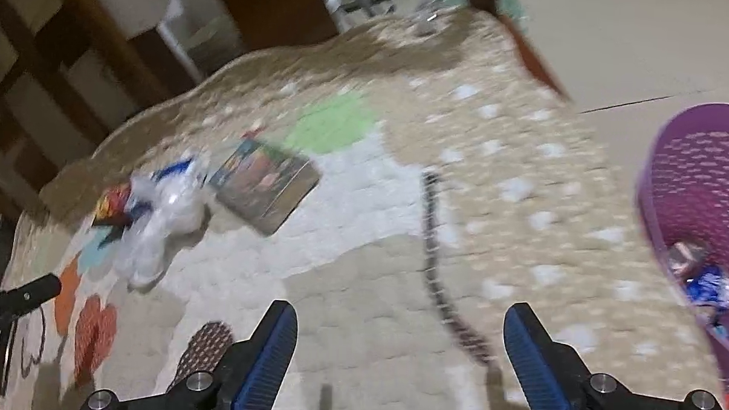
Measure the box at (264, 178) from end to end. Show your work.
Actual span ≈ 6.3 cm
Endpoints: (233, 215), (291, 148)
Span in the image = √((291 - 233)² + (215 - 148)²) = 89 px
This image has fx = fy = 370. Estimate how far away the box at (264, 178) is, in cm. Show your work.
Depth = focal length × actual span / span in the image = 370 × 6.3 / 89 = 26.2 cm
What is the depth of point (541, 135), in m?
0.215
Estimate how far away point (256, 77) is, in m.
0.343
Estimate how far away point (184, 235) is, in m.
0.273
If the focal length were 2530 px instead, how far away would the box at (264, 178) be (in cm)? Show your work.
Depth = focal length × actual span / span in the image = 2530 × 6.3 / 89 = 179.1 cm
